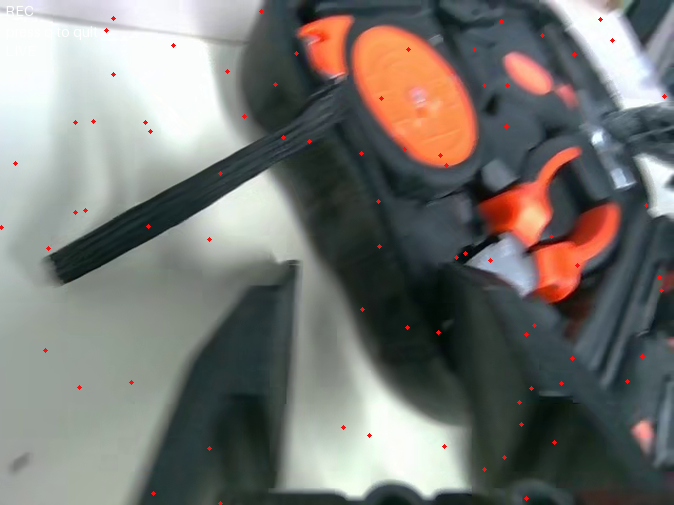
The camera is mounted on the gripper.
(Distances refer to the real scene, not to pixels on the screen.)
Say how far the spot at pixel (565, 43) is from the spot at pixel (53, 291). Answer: 26.1cm.
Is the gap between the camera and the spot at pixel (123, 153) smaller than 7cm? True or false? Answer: False.
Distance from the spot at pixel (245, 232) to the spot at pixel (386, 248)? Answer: 3.7cm.
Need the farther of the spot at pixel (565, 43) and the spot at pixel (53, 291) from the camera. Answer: The spot at pixel (565, 43).
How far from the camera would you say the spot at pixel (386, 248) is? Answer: 10.6cm.
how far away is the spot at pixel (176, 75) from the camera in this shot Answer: 11.3cm.
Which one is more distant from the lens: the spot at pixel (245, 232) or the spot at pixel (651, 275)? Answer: The spot at pixel (651, 275).
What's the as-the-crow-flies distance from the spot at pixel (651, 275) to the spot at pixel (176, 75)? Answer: 20.1cm.
